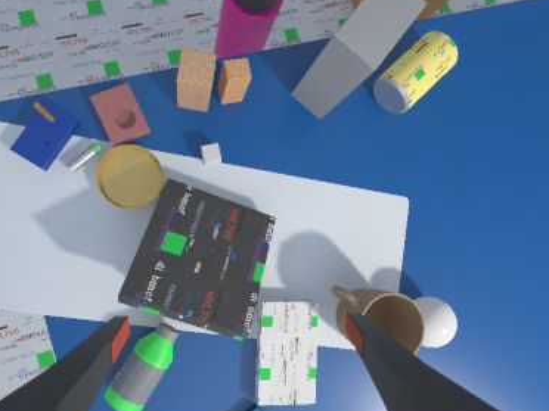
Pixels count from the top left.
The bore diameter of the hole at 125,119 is 2.7 cm.
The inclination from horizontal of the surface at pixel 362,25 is 0°.
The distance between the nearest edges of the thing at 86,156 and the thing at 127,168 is 1.1 cm.
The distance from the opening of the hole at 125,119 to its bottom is 0.9 cm.
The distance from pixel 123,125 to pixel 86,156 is 6.6 cm.
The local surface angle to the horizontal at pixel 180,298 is 24°.
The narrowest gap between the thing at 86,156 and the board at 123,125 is 1.5 cm.
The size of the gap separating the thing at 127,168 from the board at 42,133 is 5.4 cm.
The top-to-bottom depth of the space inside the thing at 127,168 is 1.5 cm.
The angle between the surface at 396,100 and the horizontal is 89°.
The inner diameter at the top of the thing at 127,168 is 8.7 cm.
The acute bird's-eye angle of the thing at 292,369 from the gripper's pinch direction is 87°.
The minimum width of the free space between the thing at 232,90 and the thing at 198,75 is 1.0 cm.
